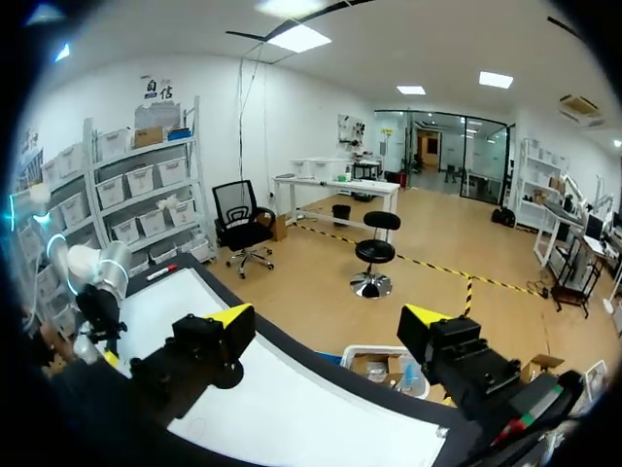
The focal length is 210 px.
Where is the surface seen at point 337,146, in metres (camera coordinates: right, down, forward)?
(0.320, -1.923, 4.226)

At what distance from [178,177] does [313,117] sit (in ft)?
9.180

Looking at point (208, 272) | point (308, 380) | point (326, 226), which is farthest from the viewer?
point (326, 226)

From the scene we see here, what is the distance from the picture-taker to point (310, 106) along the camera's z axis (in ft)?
10.880

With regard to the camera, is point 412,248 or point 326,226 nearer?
point 412,248

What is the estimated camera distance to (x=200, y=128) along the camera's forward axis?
6.343ft

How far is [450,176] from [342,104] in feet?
11.629

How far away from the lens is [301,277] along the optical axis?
6.253 feet

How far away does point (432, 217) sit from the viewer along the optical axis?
328.6 centimetres

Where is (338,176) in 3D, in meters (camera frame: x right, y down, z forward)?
(0.173, -0.639, 2.227)

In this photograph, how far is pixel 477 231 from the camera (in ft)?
8.835

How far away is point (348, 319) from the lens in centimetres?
141.7

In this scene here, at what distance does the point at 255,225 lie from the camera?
1.998 metres

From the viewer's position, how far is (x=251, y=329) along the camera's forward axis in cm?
9.5

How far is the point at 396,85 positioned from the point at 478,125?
9.069 feet

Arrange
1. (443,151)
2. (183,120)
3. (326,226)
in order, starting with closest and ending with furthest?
(183,120)
(326,226)
(443,151)

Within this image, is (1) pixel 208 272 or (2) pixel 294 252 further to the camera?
(2) pixel 294 252

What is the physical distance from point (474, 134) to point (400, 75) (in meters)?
2.967

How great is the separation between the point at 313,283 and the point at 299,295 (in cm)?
19.4

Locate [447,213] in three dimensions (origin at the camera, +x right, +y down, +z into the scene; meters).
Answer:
(2.438, -0.396, 3.477)

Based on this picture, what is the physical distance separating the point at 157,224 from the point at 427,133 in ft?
20.728

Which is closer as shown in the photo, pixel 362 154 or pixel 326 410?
pixel 326 410

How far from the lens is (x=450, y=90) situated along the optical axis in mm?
3133
